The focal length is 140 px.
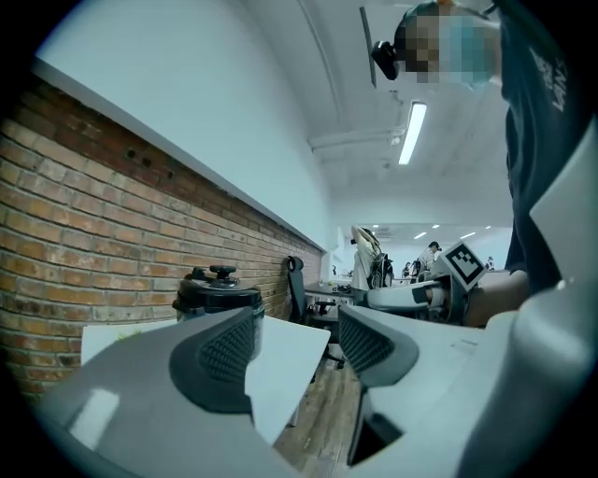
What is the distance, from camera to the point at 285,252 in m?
1.490

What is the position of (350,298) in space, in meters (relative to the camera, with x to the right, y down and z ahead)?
(0.616, 0.689, 1.511)

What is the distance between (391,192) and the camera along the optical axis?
2845 mm

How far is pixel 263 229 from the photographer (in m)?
1.133

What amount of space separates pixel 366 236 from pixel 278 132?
1.405 m

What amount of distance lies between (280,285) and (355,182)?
10.108ft

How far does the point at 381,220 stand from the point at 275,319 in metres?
3.060

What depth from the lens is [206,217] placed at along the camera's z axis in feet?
2.134

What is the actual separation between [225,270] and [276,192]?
0.799 meters

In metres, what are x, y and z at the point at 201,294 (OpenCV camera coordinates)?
(-0.219, 0.126, 0.272)

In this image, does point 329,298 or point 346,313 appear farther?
point 329,298

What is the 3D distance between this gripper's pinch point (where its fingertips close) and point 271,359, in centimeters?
42.8

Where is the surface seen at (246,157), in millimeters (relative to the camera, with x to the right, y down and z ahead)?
(-297, -473, 719)

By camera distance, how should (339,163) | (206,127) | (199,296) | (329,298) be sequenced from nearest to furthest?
1. (199,296)
2. (206,127)
3. (329,298)
4. (339,163)

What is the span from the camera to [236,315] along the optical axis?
0.073 m

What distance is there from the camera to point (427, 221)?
2463 mm

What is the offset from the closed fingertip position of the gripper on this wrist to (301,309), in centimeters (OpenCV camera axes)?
(2.5, 61.5, 114.4)

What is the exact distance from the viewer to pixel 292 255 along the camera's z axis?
166.0 cm

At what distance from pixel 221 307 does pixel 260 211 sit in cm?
82.0

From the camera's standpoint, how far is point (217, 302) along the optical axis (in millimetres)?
277

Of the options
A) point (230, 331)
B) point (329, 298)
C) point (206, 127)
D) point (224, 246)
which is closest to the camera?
point (230, 331)

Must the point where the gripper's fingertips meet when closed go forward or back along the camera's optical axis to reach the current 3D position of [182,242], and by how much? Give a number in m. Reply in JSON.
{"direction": "forward", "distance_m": 0.425}

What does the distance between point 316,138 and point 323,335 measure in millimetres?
2247

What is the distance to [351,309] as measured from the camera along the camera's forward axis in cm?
8.2

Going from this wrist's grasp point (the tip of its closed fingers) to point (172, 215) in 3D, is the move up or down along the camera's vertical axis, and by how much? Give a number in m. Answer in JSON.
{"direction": "up", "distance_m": 0.157}

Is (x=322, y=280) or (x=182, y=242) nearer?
(x=182, y=242)

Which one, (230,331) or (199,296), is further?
(199,296)
